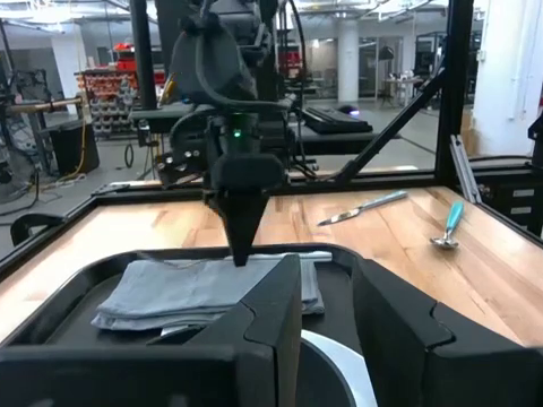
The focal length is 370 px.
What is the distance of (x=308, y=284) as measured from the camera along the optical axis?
40.6 cm

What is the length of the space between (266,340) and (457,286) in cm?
41.4

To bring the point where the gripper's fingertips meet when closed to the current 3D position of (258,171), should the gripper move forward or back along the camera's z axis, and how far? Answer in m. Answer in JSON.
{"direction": "forward", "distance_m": 0.227}

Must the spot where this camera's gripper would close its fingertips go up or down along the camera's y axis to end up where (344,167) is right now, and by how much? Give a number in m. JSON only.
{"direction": "up", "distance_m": 0.094}

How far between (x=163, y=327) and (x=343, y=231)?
0.307 m

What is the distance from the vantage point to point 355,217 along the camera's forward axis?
2.001ft

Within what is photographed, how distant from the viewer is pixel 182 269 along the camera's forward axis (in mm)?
447

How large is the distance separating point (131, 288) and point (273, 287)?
369 mm

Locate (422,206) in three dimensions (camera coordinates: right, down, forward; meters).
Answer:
(0.271, 0.005, 0.639)

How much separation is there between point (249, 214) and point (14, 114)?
3849 millimetres

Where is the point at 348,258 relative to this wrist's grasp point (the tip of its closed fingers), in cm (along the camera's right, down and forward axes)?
(8.2, 5.0, 35.3)

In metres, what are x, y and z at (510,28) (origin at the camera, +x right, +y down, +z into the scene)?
(2.125, -1.553, 3.106)

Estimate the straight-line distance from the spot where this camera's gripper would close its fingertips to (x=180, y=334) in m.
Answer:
0.265

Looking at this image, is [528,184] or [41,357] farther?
[528,184]

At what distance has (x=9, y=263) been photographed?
19.77 inches

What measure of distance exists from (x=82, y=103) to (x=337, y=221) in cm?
418.1

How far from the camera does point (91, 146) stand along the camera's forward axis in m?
3.787

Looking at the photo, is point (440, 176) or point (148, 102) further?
point (148, 102)

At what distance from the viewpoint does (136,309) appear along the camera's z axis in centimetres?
38.0

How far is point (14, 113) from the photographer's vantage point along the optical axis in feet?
11.050

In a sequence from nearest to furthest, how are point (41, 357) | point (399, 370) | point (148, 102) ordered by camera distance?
point (41, 357) < point (399, 370) < point (148, 102)

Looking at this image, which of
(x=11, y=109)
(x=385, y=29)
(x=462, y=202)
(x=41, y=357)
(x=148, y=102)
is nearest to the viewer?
(x=41, y=357)

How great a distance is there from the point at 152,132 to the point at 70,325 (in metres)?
0.735

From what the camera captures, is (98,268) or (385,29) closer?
(98,268)

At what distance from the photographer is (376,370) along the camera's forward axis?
0.273ft

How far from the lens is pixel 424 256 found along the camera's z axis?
0.476m

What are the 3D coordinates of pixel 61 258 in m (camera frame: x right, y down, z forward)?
(-0.296, 0.078, 0.534)
